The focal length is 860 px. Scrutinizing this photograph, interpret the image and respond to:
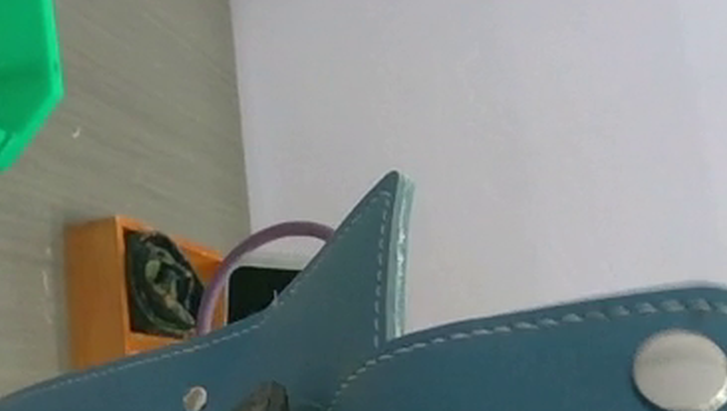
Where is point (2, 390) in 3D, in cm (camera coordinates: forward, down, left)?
(54.1, 11.9, 23.3)

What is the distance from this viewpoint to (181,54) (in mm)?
907

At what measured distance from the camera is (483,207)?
94.6 cm

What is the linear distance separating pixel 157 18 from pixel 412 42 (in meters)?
0.295

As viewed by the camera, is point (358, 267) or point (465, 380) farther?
point (358, 267)

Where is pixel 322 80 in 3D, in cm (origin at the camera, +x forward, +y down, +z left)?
(103.4, -14.5, 4.8)

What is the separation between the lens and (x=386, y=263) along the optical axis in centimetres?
14.0

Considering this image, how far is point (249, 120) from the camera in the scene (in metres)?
1.046

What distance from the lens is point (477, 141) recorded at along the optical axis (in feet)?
3.166

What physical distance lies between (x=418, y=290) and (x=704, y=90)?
364 millimetres

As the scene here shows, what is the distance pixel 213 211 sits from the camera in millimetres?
905

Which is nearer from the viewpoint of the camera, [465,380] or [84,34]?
[465,380]

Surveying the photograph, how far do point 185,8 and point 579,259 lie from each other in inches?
19.59

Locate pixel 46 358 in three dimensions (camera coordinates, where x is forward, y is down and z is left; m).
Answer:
(0.592, 0.108, 0.223)

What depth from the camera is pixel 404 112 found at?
996 mm

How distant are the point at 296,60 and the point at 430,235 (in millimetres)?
273

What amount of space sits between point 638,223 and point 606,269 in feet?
0.188

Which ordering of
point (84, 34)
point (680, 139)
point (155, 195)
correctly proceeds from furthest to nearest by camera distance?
1. point (680, 139)
2. point (155, 195)
3. point (84, 34)

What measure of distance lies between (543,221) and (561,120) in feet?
0.370

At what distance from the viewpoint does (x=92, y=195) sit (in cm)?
69.2

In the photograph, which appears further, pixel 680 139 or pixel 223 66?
pixel 223 66

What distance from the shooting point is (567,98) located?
95.0 cm

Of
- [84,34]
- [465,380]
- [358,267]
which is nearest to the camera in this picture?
[465,380]
